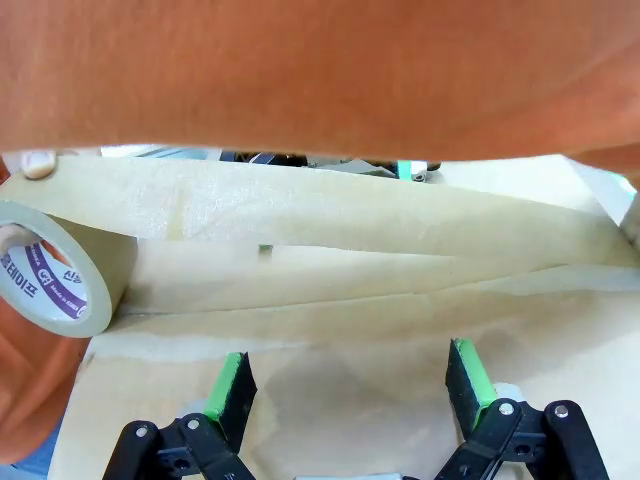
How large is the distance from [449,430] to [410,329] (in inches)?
3.43

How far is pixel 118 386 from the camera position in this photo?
11.12 inches

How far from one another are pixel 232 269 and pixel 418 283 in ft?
0.609

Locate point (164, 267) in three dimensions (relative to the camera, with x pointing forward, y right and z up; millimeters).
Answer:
(390, -178, -25)

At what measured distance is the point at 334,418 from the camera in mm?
236

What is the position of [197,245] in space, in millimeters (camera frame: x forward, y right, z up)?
(406, -142, 0)

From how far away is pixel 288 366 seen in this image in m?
0.274

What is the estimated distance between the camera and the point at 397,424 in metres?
0.223

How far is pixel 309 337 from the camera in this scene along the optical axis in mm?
289

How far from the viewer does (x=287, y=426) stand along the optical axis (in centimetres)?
23.7

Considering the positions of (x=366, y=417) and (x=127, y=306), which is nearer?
(x=366, y=417)

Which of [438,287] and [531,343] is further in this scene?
[438,287]

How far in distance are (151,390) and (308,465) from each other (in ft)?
0.506

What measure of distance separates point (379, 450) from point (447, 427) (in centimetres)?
4.8

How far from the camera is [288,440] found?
0.230 m

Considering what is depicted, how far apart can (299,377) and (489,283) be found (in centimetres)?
17.9

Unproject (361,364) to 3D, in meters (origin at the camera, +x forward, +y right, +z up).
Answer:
(0.262, 0.031, -0.089)

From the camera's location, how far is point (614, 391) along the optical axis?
192 mm

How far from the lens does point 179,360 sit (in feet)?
0.967

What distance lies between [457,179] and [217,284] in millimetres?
295

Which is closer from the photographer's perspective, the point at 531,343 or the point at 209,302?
the point at 531,343
